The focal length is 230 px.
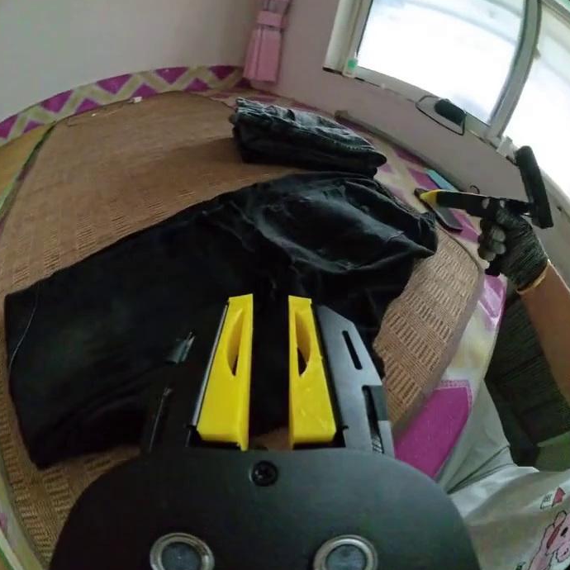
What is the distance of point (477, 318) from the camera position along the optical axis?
376 mm

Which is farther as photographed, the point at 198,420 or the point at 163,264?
the point at 163,264

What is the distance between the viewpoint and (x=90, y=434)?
0.151 m

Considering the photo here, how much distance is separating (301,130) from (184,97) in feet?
3.818

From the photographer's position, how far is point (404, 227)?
44.4cm

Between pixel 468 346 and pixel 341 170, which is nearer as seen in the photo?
pixel 468 346

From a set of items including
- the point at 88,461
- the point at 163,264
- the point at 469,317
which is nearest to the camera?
the point at 88,461

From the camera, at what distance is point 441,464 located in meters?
0.209

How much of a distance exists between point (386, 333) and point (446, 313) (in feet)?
0.505

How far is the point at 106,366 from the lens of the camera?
7.73 inches

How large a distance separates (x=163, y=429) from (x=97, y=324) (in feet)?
0.823

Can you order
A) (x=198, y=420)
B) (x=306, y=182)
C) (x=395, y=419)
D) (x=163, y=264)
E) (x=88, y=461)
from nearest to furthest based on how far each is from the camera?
(x=198, y=420)
(x=88, y=461)
(x=395, y=419)
(x=163, y=264)
(x=306, y=182)

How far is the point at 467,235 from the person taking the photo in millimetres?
572

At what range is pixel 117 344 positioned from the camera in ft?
0.705

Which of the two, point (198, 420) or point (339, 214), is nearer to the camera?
point (198, 420)

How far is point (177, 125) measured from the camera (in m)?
0.697

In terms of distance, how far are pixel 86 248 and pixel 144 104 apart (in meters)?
1.261

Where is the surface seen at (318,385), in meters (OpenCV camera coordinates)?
(0.012, 0.034, 0.075)

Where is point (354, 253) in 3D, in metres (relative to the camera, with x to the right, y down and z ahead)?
(0.109, -0.050, 0.356)

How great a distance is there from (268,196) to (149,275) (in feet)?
0.817

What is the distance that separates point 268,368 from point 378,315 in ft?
0.531

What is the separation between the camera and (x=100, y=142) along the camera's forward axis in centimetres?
57.0

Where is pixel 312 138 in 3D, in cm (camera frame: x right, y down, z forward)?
(7.1, -35.8, 51.1)
